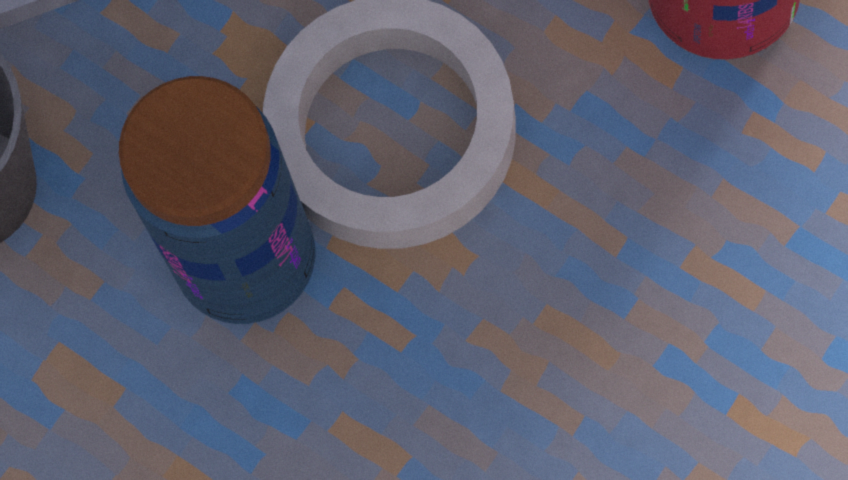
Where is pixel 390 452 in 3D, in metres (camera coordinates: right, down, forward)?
(-0.014, 0.088, 1.133)

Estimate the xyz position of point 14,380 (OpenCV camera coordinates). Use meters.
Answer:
(-0.173, 0.059, 1.155)

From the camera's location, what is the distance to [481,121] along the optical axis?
1148 millimetres

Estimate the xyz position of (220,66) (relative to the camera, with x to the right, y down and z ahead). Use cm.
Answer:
(-8.9, -7.6, 119.1)

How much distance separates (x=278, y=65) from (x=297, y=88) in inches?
0.53

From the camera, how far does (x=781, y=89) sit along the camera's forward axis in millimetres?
1168

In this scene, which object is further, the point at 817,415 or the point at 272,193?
the point at 817,415

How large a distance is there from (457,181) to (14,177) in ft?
0.601

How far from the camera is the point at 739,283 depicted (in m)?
1.143

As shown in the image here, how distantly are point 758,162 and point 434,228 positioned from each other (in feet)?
0.463

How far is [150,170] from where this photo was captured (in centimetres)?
102.2

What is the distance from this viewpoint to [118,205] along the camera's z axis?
1175 millimetres

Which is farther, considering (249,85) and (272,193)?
(249,85)

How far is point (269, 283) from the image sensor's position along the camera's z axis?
110.9cm

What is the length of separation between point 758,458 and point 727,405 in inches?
1.01

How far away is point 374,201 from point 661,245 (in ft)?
0.402

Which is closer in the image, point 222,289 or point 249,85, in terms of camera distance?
point 222,289

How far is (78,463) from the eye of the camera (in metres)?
1.142

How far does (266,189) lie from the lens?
103.5cm

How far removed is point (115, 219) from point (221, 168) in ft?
0.540

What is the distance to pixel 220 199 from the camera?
3.334 feet
